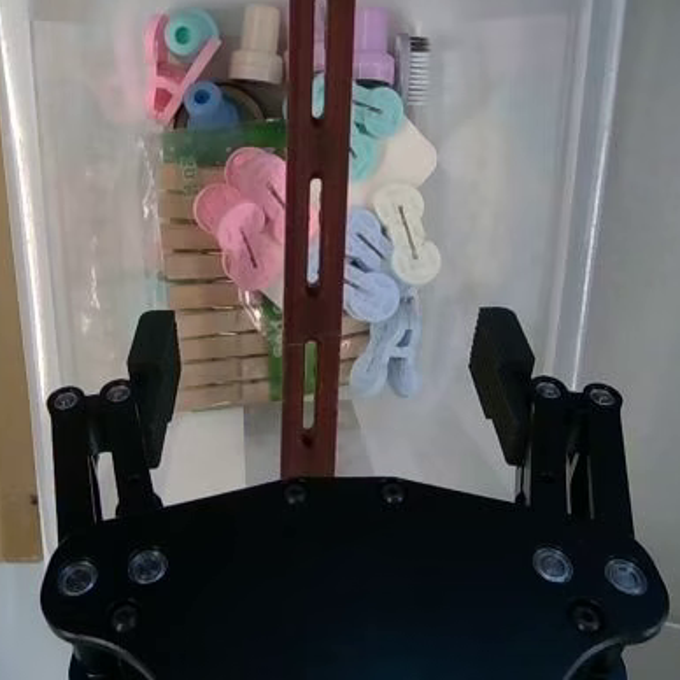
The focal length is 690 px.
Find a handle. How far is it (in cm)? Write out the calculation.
Location: (316, 155)
Opposite edges: (285, 163), (347, 164)
Size in pixels = √((347 − 285)² + (164 − 163)²) = 62 px
Actual size ≈ 1.8 cm
Depth = focal length × actual size / size in pixels = 690 × 1.8 / 62 = 20.0 cm
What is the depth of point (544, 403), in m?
0.150
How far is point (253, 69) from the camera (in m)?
0.331
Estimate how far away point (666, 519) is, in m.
1.220
